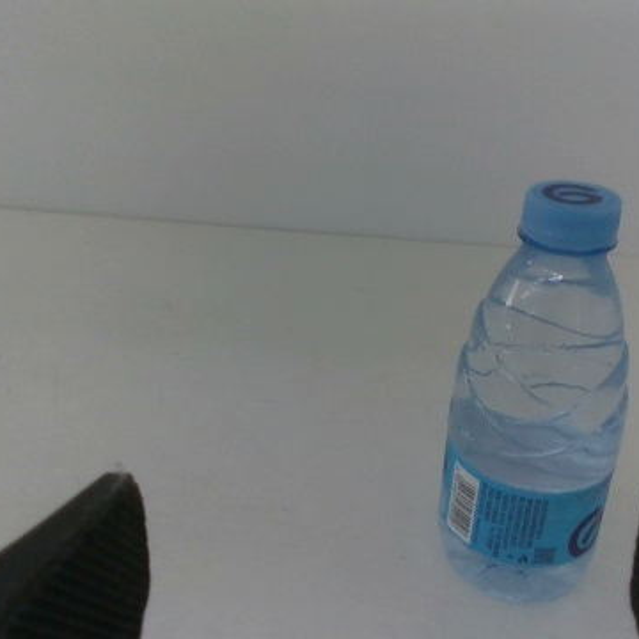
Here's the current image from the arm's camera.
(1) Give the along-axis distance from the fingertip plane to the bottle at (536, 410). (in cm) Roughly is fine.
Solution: 14 cm
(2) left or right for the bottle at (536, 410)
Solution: Right
